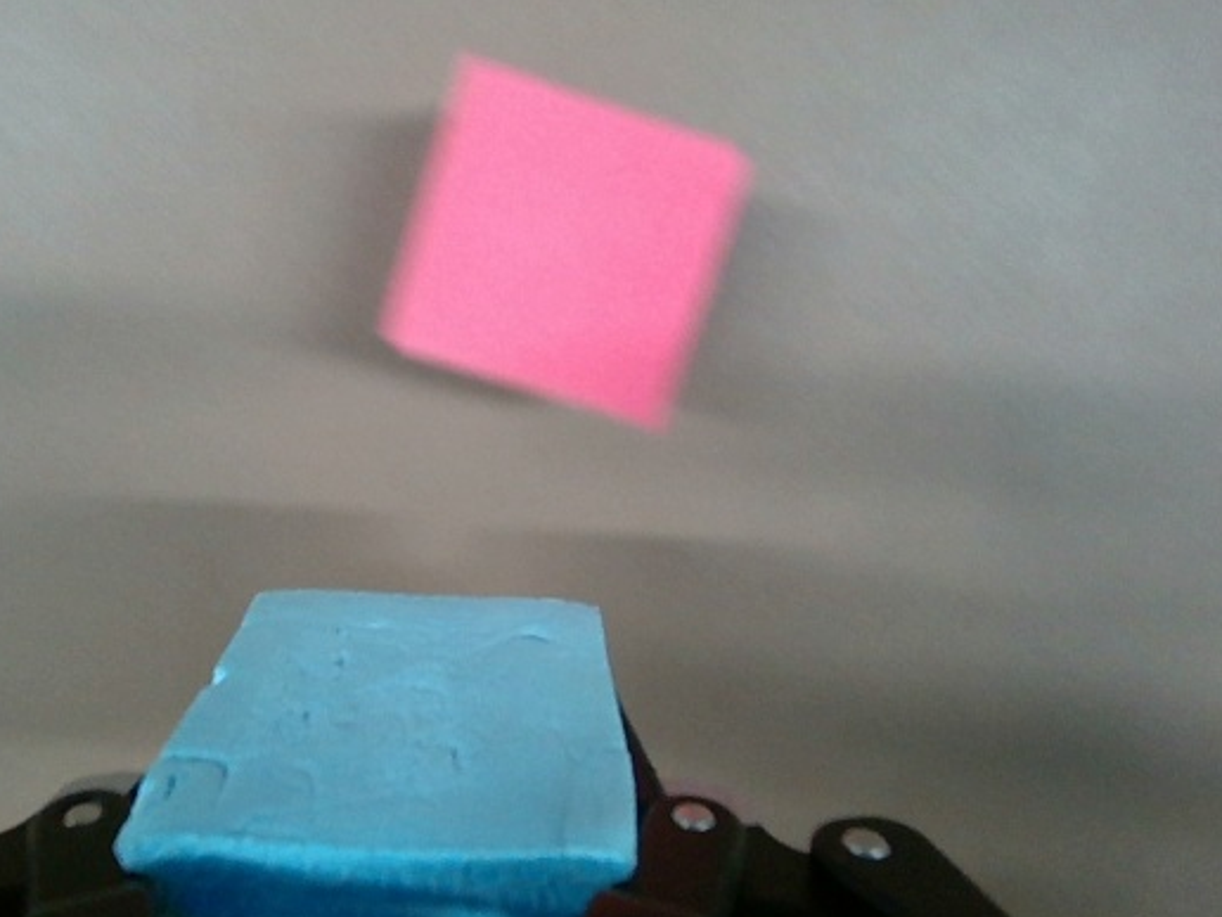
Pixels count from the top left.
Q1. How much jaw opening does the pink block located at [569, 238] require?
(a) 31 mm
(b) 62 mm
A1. (b) 62 mm

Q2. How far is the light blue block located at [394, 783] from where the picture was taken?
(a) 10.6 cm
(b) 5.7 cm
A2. (a) 10.6 cm

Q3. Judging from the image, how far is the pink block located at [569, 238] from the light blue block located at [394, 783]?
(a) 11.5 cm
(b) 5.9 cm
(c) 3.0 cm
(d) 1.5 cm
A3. (a) 11.5 cm

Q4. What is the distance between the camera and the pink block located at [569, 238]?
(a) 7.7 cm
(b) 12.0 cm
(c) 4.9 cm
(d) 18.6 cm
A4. (d) 18.6 cm

